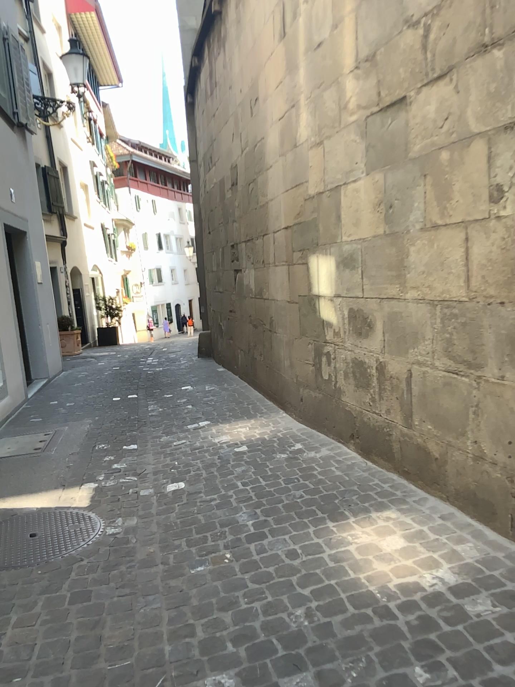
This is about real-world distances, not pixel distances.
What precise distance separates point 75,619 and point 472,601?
4.95 ft

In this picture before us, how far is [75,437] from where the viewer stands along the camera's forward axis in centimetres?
486

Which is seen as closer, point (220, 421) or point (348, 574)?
point (348, 574)

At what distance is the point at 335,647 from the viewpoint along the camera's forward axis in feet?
6.28

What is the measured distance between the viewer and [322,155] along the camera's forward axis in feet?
12.5

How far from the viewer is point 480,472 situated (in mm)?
2592

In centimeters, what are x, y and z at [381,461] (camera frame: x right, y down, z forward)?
(73, 72, 343)

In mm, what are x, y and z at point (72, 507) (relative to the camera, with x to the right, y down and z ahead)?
(-1093, 973, 3359)

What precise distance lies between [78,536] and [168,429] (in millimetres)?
1941

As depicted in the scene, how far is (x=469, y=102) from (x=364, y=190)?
944mm

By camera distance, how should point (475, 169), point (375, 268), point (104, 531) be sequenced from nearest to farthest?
point (475, 169) → point (104, 531) → point (375, 268)

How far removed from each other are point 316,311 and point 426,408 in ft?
4.49

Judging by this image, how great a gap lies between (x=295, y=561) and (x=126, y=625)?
2.43ft

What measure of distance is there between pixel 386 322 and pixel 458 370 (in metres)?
0.66

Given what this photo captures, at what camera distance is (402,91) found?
2889 mm

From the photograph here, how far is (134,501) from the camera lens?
3373 mm

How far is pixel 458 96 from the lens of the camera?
8.18 feet

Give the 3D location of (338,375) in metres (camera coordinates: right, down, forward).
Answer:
(0.54, 0.23, 3.89)

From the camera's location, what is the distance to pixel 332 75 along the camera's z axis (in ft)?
11.8

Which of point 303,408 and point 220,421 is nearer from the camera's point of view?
point 303,408

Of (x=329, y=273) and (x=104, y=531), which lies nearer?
(x=104, y=531)

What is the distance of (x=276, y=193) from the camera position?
473 cm

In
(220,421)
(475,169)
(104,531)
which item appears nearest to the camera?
(475,169)
